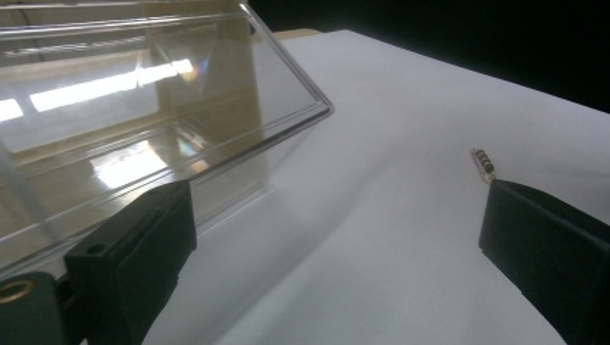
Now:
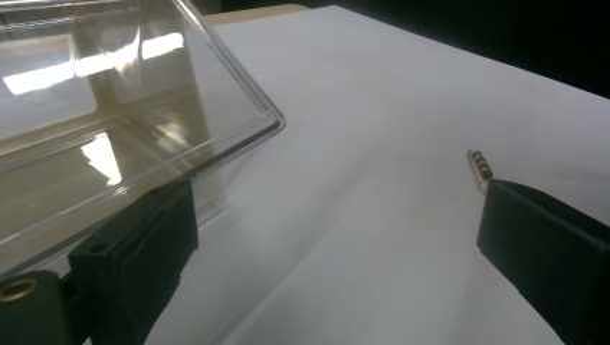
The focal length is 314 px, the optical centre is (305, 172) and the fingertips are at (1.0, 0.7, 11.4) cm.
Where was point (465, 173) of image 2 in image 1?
[470, 167]
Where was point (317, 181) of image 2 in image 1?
[345, 171]
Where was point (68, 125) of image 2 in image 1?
[128, 123]
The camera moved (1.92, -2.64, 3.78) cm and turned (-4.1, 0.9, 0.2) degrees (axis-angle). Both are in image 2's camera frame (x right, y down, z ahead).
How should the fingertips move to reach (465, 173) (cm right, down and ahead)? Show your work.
Match in image 1: (470, 167)
Lens distortion: small
Corrected for the turn = (470, 167) rotated by (4.1, -0.9, -0.2) degrees = (464, 144)
Disparity in y = 144 - 173 = -29 px
Pixels from centre = 144 - 172 = -28 px
Depth = (focal length * move down - pixels from centre * move ahead) / disparity = (314 * (-2.64) - (-28) * 3.78) / (-29) = (-828.96 - (-105.84)) / (-29) = -723.12 / (-29) = 24.9 cm
Right of the camera = (x - centre x) * depth / focal length = (465 - 305) * 24.9 / 314 = 12.7 cm
Down from the camera = (y - centre y) * depth / focal length = (173 - 172) * 24.9 / 314 = 0.1 cm
From the fingertips = (right, down, depth) - fingertips = (12.7, 0.1, 24.9) - (1.0, 0.7, 11.4) = (11.7, -0.6, 13.5) cm
Would closing now pinch that exact spot? no
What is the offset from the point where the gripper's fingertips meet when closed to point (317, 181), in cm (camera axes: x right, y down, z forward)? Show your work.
Match in image 1: (345, 171)
Lens distortion: small
Corrected for the turn = (345, 171) rotated by (4.1, -0.9, -0.2) degrees = (340, 148)
Disparity in y = 148 - 181 = -33 px
Pixels from centre = 148 - 172 = -24 px
Depth = (focal length * move down - pixels from centre * move ahead) / disparity = (314 * (-2.64) - (-24) * 3.78) / (-33) = (-828.96 - (-90.72)) / (-33) = -738.24 / (-33) = 22.4 cm
Right of the camera = (x - centre x) * depth / focal length = (317 - 305) * 22.4 / 314 = 0.9 cm
Down from the camera = (y - centre y) * depth / focal length = (181 - 172) * 22.4 / 314 = 0.6 cm
From the fingertips = (right, down, depth) - fingertips = (0.9, 0.6, 22.4) - (1.0, 0.7, 11.4) = (-0.1, -0.1, 11.0) cm
Would closing now pinch that exact spot? no
